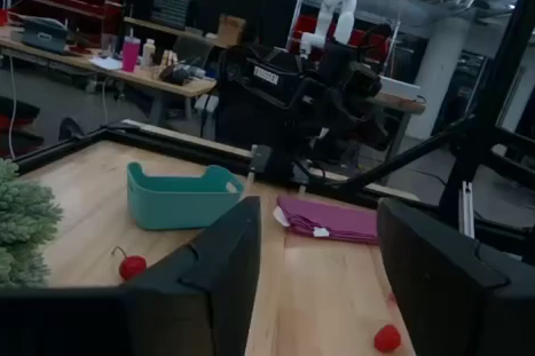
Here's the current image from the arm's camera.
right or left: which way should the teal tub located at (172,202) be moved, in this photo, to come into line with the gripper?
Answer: Right
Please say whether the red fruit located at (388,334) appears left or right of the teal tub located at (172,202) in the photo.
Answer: Right
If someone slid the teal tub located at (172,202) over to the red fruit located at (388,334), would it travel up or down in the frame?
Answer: Down
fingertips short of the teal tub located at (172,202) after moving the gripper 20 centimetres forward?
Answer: Yes
